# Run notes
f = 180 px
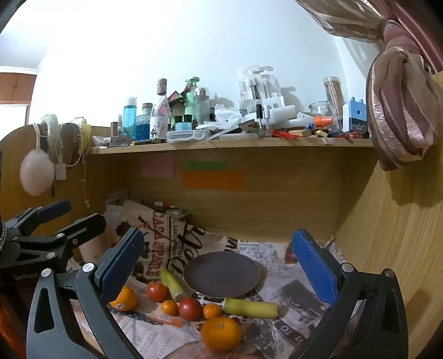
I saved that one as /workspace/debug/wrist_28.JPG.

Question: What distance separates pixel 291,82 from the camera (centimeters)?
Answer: 46.0 cm

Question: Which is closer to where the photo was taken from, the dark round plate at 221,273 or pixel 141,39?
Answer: The dark round plate at 221,273

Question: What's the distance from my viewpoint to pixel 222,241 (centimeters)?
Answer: 53.2 cm

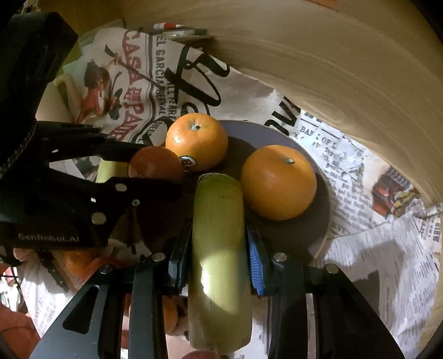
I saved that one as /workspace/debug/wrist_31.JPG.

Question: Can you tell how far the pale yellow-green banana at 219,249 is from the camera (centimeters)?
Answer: 8.6 cm

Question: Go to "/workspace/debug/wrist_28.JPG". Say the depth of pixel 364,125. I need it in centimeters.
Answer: 27.8 cm

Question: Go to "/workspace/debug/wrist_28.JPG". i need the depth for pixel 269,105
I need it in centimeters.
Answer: 43.1 cm

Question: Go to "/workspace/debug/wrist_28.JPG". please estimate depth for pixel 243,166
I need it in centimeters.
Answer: 52.5 cm

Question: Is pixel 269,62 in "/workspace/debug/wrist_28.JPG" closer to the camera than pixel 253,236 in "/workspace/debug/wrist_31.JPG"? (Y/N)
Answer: N

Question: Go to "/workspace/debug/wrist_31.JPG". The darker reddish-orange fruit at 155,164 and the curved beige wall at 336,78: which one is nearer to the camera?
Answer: The darker reddish-orange fruit

